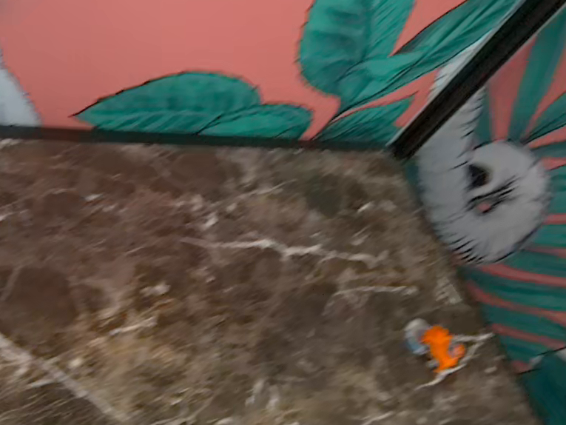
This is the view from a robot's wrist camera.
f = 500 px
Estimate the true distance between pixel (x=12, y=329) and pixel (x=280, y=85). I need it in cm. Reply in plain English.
Pixel (x=12, y=329) and pixel (x=280, y=85) sit about 42.7 cm from each other.
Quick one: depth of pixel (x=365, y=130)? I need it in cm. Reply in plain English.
The distance between the lens and pixel (x=365, y=130) is 83.7 cm.
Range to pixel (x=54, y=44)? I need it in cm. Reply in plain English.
Relative to the camera, pixel (x=54, y=44) sits at a depth of 46.9 cm.
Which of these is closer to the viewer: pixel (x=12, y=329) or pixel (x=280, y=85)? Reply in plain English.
Looking at pixel (x=12, y=329) and pixel (x=280, y=85), what sits nearer the lens is pixel (x=12, y=329).
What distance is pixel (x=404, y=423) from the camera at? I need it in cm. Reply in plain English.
The image puts pixel (x=404, y=423) at a depth of 52.9 cm.
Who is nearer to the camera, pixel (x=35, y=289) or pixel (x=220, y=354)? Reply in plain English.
Between pixel (x=35, y=289) and pixel (x=220, y=354), the one closer to the camera is pixel (x=35, y=289).
